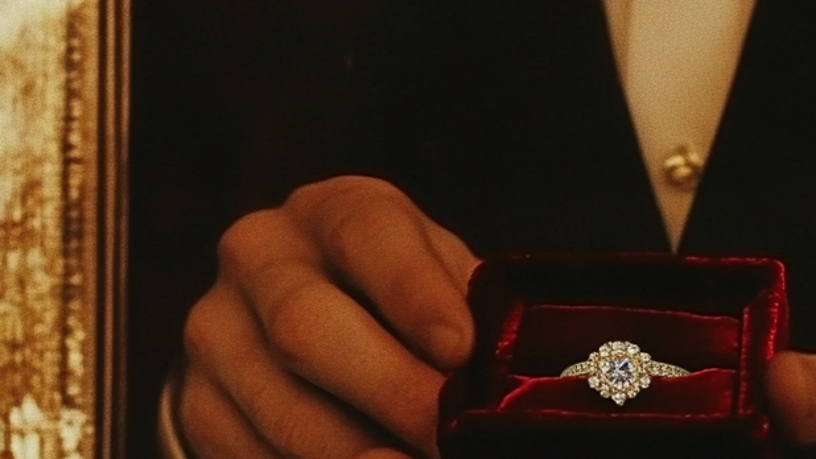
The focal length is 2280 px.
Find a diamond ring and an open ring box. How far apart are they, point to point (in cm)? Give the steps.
Diamond ring: at (621, 369), depth ≈ 49.8 cm
Open ring box: at (589, 426), depth ≈ 48.6 cm
Difference in the image plane ≈ 1.4 cm
Depth difference = 49.8 − 48.6 = 1.2 cm
Total distance = √(difference in the image plane² + depth difference²) = √(1.4² + 1.2²) = 1.8 cm
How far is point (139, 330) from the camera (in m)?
0.58
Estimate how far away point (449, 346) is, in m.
0.52
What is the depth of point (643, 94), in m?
0.56
